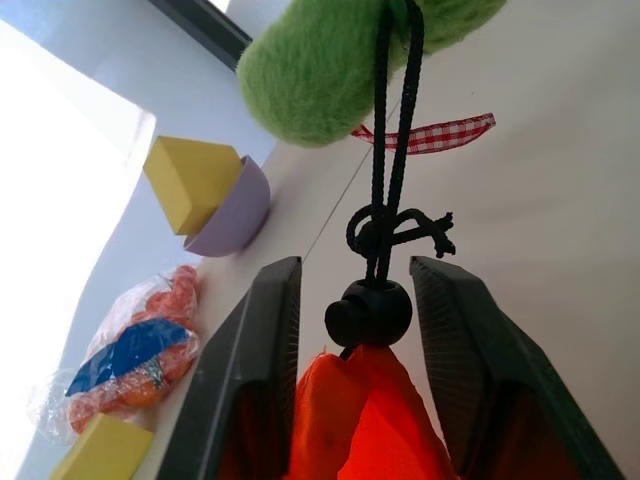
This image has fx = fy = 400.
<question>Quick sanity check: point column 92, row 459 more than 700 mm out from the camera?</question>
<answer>No.</answer>
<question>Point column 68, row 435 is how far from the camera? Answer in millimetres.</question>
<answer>Roughly 375 mm.</answer>
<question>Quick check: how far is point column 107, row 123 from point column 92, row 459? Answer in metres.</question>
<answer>Roughly 0.611 m.</answer>
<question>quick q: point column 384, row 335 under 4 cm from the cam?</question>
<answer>No.</answer>
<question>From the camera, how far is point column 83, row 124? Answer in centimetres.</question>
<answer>Roughly 71.5 cm.</answer>
